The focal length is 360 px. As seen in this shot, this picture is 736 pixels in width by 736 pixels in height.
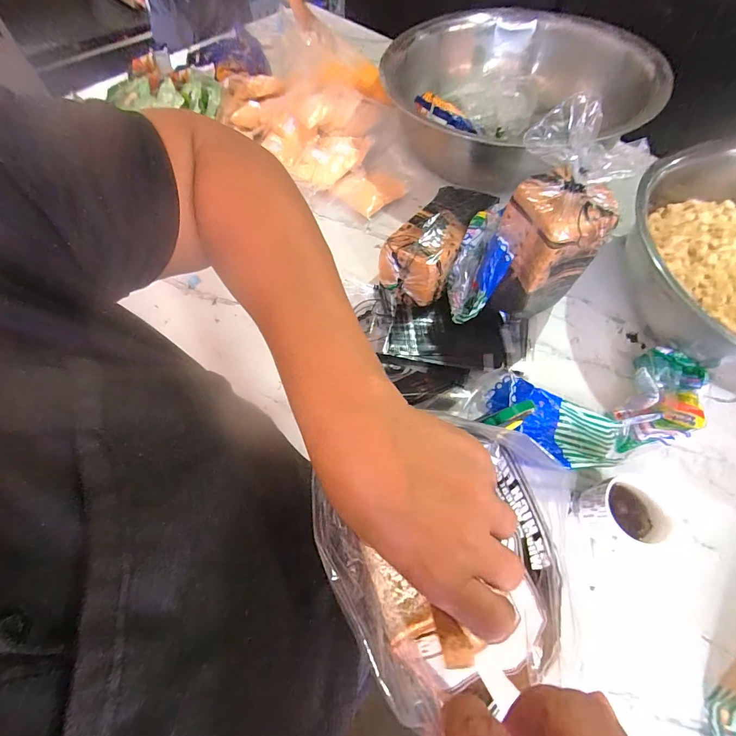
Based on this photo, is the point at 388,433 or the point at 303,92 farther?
the point at 303,92

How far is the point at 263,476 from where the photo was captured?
0.200 metres

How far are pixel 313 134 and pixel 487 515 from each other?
1.000m

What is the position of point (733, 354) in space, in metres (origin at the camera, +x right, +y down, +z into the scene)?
(0.558, -0.021, 0.557)

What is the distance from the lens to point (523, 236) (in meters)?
0.536

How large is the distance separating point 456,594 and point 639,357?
2.148 feet

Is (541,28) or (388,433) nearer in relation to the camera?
(388,433)

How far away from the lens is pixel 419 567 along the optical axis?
0.165m

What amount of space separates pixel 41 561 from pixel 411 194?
892 millimetres

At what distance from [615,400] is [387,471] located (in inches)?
25.48

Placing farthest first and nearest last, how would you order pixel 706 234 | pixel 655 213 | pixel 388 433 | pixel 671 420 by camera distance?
pixel 655 213 → pixel 706 234 → pixel 671 420 → pixel 388 433

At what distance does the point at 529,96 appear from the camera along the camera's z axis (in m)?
0.884

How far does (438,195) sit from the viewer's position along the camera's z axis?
2.314 feet

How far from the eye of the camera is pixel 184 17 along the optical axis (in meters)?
1.213

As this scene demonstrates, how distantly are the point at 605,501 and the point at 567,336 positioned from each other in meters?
0.322

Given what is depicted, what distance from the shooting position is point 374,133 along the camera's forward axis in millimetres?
875

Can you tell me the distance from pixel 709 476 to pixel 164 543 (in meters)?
0.747

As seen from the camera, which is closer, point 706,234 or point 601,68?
point 706,234

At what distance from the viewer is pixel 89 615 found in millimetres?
125

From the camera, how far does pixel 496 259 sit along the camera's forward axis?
1.919 feet

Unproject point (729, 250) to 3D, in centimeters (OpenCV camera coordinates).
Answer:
(63.4, -20.6, 64.1)

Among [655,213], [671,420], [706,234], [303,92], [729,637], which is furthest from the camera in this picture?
[303,92]

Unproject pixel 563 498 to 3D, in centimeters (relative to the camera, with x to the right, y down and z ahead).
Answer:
(29.8, 19.9, 55.7)
